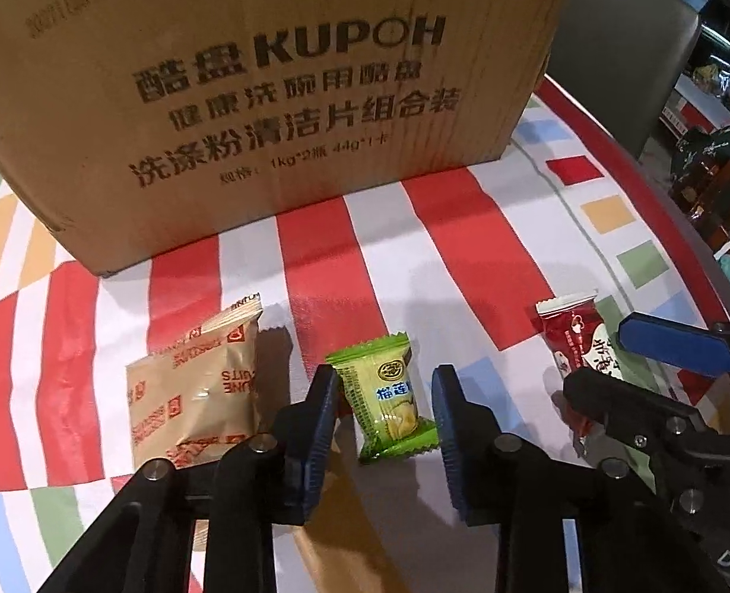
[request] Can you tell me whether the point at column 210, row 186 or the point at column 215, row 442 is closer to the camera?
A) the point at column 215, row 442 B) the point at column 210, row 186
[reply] A)
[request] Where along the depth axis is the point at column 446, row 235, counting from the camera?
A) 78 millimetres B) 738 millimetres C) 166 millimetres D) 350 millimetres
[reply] C)
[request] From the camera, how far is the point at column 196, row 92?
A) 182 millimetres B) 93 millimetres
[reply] B)
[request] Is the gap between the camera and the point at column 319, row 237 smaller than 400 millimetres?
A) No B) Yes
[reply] B)
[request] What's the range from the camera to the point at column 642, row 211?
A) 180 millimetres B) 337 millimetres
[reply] A)
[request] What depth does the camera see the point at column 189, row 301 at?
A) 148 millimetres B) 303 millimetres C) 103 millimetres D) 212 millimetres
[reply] A)
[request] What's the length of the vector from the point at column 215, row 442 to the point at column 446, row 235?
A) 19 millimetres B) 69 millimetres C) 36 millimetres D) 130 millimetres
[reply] D)
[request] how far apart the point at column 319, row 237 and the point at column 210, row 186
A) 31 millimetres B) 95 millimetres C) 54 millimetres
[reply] C)
